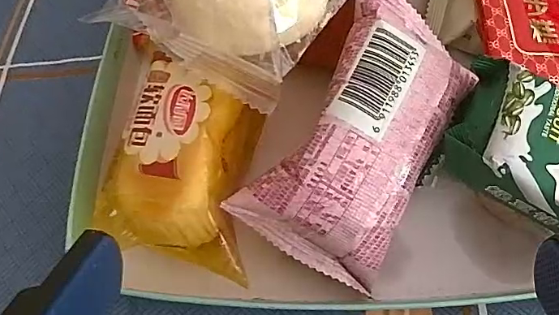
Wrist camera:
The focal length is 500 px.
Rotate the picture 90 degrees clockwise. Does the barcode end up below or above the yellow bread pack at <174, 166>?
below
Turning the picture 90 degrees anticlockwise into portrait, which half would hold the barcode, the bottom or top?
top
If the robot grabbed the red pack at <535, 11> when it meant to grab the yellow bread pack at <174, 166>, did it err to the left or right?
right
